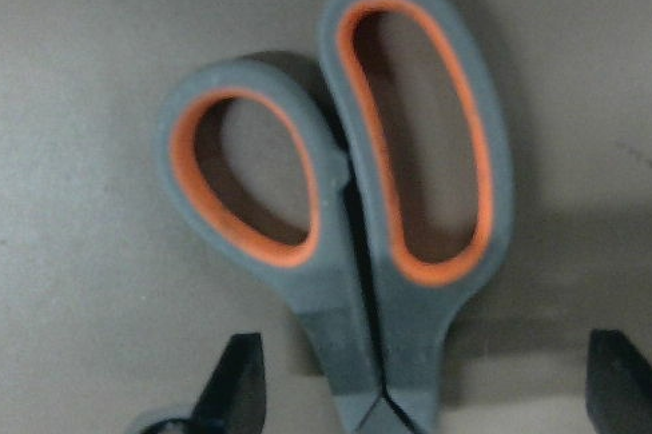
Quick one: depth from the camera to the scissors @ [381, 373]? approximately 159 millimetres
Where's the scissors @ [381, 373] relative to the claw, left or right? left
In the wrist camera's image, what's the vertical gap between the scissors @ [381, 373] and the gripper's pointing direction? down: 5 millimetres
